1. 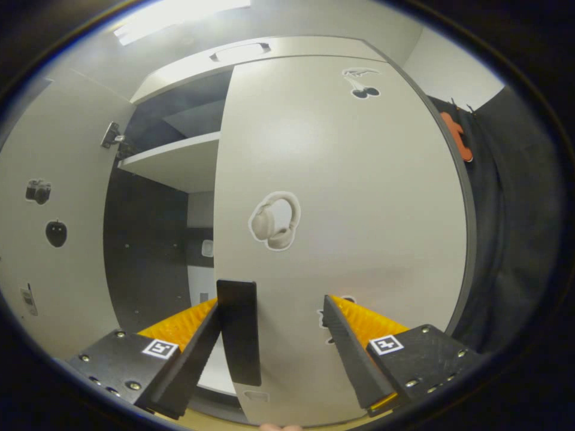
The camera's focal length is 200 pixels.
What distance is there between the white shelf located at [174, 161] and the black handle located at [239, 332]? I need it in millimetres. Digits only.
303
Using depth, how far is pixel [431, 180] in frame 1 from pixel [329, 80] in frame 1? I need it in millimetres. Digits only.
180
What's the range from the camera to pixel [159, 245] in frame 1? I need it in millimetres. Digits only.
363
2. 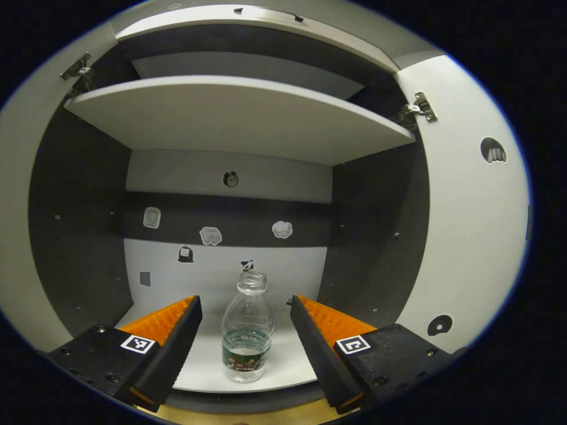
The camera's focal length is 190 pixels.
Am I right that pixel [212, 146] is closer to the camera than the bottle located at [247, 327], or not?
No.
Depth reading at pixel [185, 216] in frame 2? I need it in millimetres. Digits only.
328
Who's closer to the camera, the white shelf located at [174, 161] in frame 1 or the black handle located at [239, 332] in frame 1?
black handle
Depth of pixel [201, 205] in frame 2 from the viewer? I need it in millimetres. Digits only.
338
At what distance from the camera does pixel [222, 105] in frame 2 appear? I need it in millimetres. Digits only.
179
